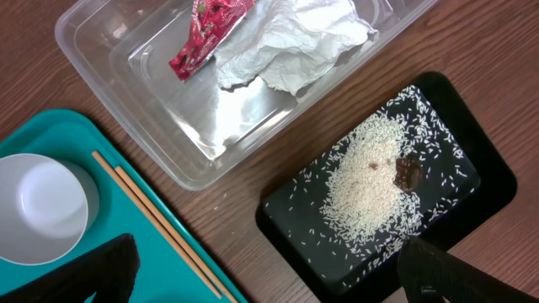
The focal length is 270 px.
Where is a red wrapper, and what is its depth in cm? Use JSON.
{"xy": [206, 34], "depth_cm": 28.8}
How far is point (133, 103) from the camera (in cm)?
31.2
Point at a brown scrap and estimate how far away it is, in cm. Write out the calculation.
Location: (408, 172)
Edge pixels: (407, 192), (410, 156)
Span in the image = sqrt((410 - 407)^2 + (192 - 156)^2) = 36 px
True span: about 4.6 cm
Distance from the camera = focal length * true span / span in the image = 270 * 4.6 / 36 = 34.5 cm
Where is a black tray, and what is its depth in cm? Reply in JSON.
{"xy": [472, 134], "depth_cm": 32.7}
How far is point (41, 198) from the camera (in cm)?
32.4
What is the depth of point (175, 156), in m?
0.31
